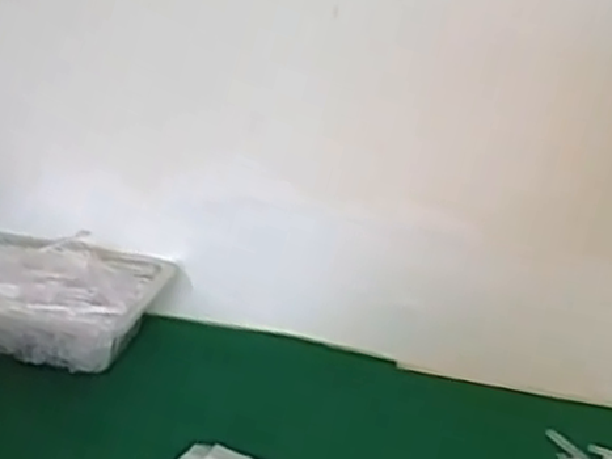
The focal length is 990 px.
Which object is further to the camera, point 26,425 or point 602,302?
point 602,302

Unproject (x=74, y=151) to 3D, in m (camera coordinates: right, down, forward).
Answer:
(-0.225, -0.076, 0.976)

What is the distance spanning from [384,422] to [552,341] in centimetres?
30.4

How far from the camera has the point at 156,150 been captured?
0.96 meters

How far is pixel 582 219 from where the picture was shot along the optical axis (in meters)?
0.93

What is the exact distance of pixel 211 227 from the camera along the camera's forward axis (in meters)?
0.97

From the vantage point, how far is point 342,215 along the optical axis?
96.6cm

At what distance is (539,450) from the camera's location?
0.68 meters

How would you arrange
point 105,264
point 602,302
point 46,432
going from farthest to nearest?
point 602,302 → point 105,264 → point 46,432

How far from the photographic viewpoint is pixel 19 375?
73.1 centimetres

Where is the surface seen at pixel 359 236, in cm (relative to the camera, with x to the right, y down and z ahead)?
(5.3, 0.7, 96.5)

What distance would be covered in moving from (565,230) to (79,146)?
0.47 m

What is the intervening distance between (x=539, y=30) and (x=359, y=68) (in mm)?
175

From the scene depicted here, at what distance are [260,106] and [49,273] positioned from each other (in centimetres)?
29.5

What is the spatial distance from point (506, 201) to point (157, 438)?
1.443 ft

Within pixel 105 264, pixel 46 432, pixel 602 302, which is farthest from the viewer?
pixel 602 302

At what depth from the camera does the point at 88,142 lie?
96.5 centimetres

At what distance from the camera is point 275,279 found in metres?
0.97

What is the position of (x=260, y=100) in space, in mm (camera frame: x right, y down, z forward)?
(-44, -125, 966)

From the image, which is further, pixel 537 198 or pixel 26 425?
pixel 537 198

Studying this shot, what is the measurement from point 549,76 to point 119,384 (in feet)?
1.60

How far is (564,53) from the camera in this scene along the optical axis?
919 mm

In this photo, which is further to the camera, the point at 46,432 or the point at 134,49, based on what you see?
the point at 134,49
